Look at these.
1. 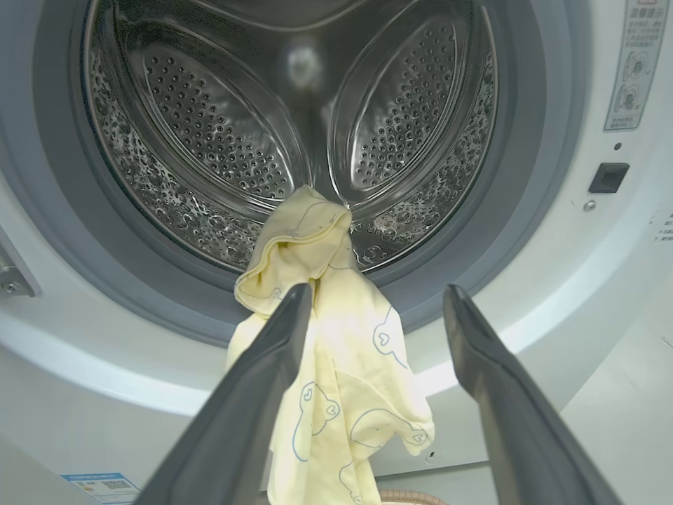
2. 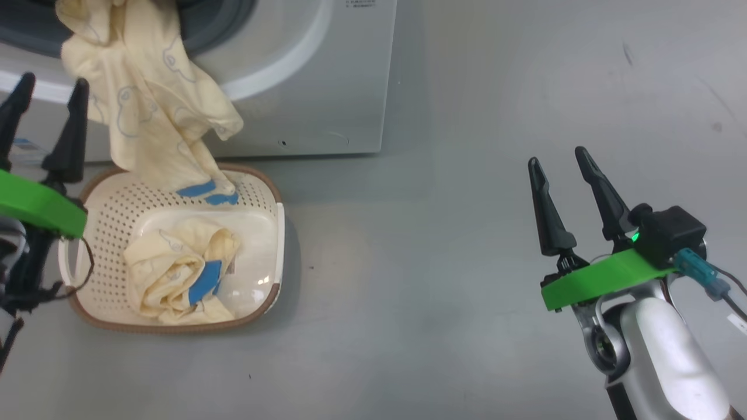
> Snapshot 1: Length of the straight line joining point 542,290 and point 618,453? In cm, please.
About 45.6 centimetres
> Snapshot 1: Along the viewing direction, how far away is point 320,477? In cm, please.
About 34.0 centimetres
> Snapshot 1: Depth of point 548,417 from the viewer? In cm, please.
About 5.7 centimetres
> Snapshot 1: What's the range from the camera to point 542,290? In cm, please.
About 27.8 centimetres
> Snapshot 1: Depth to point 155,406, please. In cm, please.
About 31.1 centimetres
